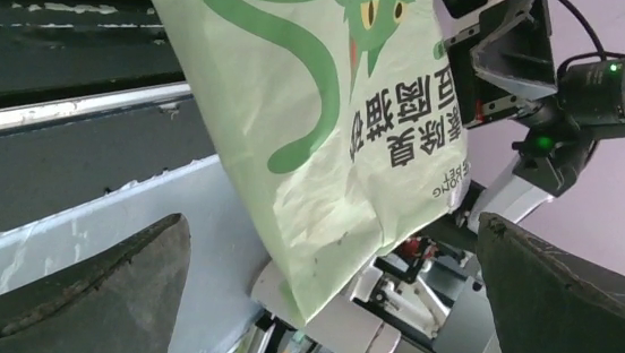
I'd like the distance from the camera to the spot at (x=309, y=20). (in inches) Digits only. 8.3
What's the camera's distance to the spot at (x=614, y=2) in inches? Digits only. 27.6
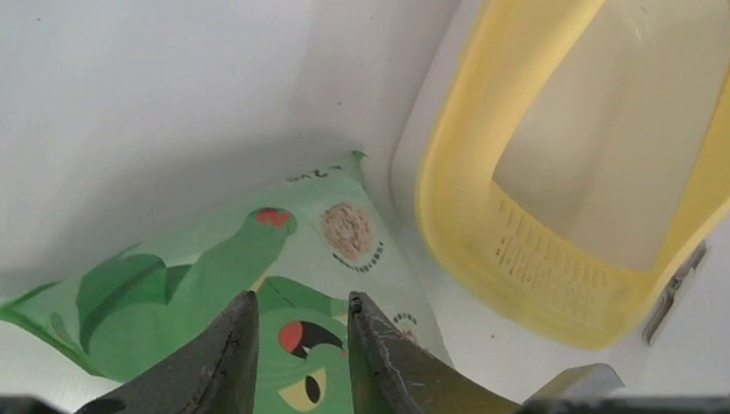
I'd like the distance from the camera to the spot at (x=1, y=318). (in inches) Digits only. 11.3
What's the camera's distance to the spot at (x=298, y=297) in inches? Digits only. 11.3
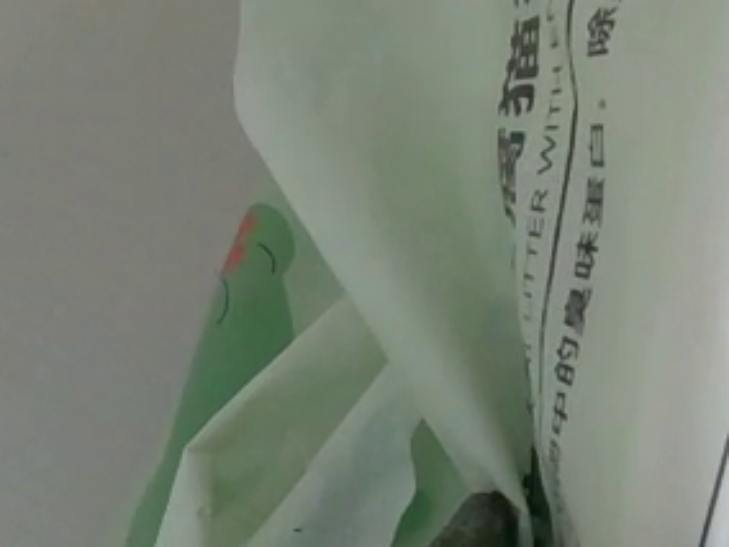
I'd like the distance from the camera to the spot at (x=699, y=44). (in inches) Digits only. 3.7
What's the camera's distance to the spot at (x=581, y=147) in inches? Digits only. 4.3
